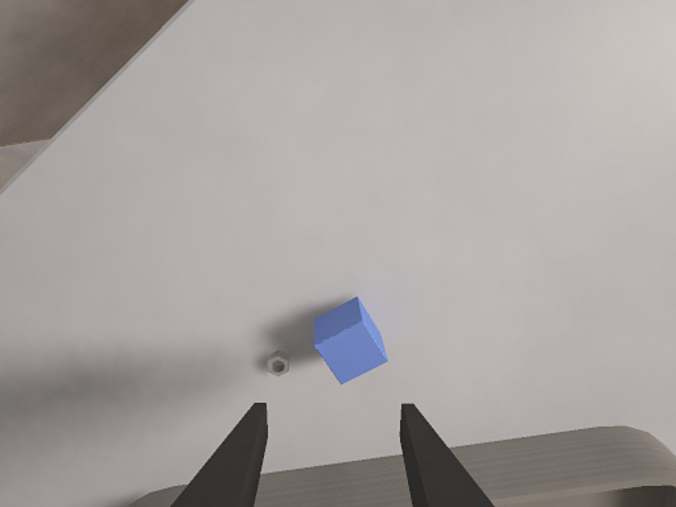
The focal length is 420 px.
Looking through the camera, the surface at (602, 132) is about 16.8 centimeters away.
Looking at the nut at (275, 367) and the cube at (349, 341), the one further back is the nut.
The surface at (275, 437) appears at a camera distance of 21.2 centimeters.
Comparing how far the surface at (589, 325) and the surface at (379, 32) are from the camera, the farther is the surface at (589, 325).
